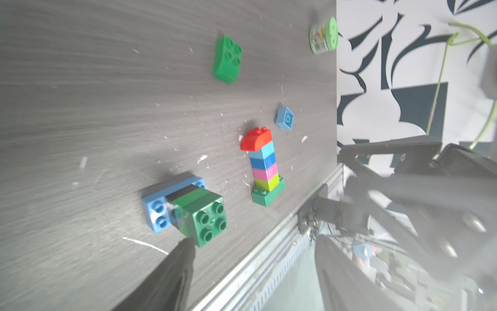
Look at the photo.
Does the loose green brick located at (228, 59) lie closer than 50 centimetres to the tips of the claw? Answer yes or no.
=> Yes
